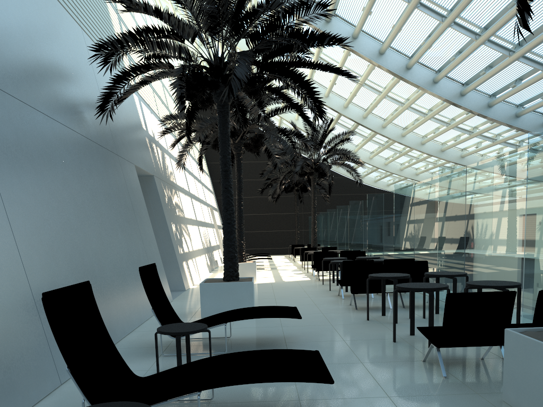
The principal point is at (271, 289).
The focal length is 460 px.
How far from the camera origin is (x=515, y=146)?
17888mm

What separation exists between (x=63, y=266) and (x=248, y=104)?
6.58 m

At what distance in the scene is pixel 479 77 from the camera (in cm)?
1387

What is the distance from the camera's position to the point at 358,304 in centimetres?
968

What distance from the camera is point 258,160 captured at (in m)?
32.9

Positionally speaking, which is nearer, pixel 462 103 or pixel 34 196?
pixel 34 196

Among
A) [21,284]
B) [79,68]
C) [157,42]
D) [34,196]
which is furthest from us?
[79,68]

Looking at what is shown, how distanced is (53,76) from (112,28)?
6.36 metres

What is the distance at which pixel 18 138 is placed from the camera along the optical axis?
5296 mm

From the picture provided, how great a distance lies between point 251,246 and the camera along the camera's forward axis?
3363 cm

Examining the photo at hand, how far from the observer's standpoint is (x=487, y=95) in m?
14.7

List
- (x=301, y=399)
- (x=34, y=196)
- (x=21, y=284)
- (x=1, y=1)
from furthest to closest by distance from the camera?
(x=1, y=1), (x=34, y=196), (x=21, y=284), (x=301, y=399)

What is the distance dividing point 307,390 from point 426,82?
13280 mm

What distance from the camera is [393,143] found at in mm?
22137

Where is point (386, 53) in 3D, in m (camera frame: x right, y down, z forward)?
(3.58, -7.34, 14.36)

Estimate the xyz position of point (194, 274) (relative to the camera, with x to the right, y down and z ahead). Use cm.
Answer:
(-253, -49, 1525)

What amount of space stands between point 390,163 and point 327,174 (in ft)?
27.3

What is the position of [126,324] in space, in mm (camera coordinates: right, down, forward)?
(-2304, 558, 7346)

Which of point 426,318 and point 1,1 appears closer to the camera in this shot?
point 1,1

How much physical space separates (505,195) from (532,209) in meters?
1.56

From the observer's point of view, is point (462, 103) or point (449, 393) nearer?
point (449, 393)

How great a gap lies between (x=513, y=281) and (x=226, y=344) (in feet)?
13.1

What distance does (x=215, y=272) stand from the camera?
64.1 feet
